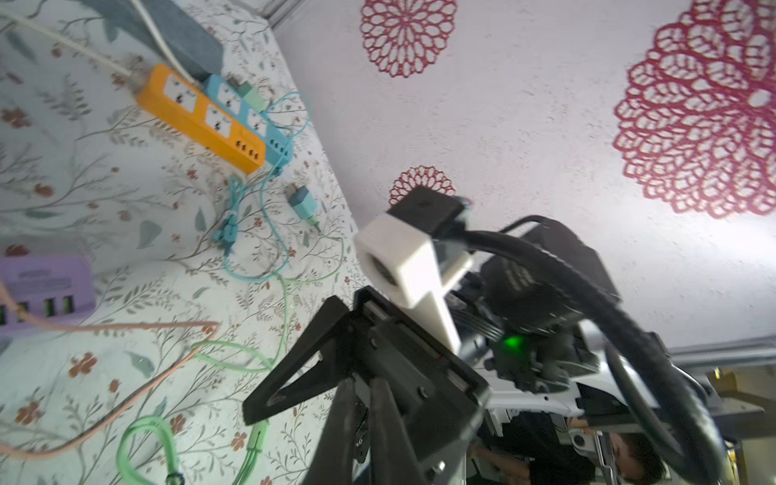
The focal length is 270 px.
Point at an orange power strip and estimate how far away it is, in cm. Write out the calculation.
Pixel: (201, 118)
Endpoints: (192, 140), (215, 104)
Size in the image = sqrt((215 - 192)^2 + (140 - 104)^2) = 43 px
True size: about 5.6 cm
Distance from the camera = focal length * true size / size in the image = 270 * 5.6 / 43 = 35.2 cm
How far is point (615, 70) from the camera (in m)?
0.490
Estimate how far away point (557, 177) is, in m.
0.568
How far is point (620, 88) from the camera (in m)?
0.495
